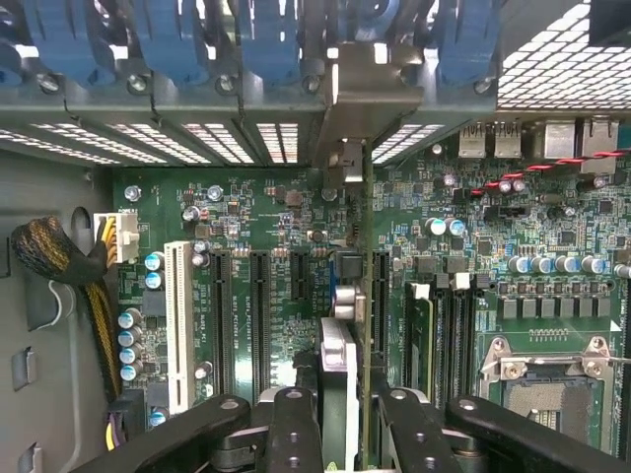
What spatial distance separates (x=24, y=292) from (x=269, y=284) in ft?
0.34

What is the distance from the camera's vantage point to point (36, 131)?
0.11 m

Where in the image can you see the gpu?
(367, 297)

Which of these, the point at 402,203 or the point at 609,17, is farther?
the point at 402,203

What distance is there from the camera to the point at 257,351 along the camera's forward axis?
0.673ft

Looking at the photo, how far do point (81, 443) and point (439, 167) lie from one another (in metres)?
0.22

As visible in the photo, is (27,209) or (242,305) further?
(242,305)

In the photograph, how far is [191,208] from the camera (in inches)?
7.76

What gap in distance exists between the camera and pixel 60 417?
16.5cm

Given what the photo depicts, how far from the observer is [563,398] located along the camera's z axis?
0.698 feet

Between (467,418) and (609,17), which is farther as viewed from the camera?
(467,418)

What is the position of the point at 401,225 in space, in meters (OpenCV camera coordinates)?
(0.046, -0.008, 0.205)

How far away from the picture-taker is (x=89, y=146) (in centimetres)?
13.8

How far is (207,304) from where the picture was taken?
0.20m

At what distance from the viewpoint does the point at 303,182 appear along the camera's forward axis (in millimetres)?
201

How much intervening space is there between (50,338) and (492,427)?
0.17m

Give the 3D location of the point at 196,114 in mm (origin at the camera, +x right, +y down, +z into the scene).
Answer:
(-29, -32, 96)

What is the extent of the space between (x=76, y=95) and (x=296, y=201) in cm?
12.1
